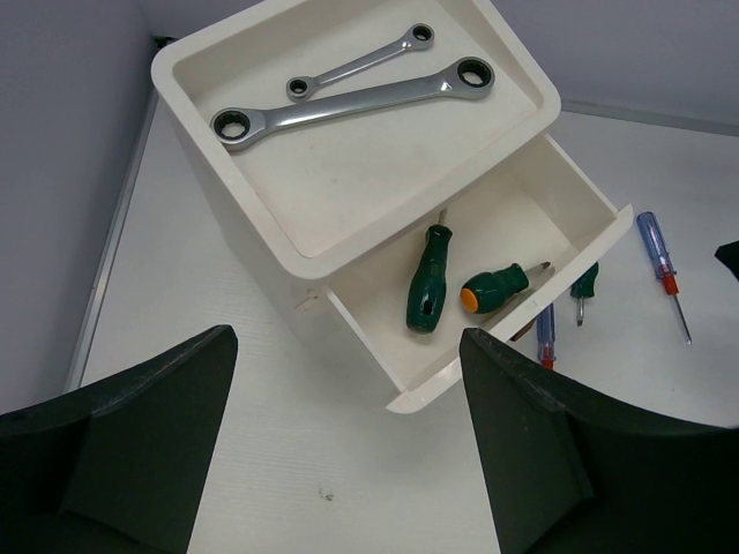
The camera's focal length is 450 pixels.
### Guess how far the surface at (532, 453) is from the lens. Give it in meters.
0.087 meters.

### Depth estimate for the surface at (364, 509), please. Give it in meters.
0.486 meters.

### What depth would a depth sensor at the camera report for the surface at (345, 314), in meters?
0.315 meters.

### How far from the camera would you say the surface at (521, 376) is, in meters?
0.097 meters.

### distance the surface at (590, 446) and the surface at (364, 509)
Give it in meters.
0.477 meters.

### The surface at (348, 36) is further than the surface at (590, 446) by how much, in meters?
0.312 meters.

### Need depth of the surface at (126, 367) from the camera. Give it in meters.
0.508 meters.

